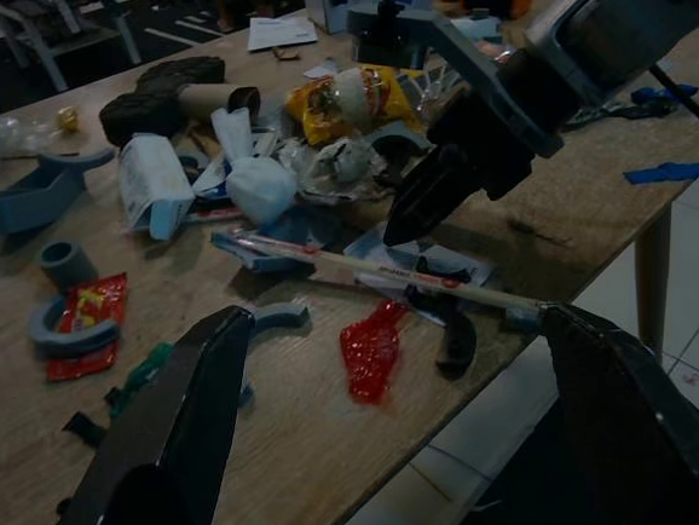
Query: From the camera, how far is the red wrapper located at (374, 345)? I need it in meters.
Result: 0.273 m
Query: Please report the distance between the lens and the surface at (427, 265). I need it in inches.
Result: 12.3 in
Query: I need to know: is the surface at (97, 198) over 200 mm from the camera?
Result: yes
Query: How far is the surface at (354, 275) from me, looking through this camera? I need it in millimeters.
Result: 317 mm
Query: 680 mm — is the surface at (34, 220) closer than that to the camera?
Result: yes
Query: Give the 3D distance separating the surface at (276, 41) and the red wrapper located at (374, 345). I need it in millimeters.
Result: 572 mm
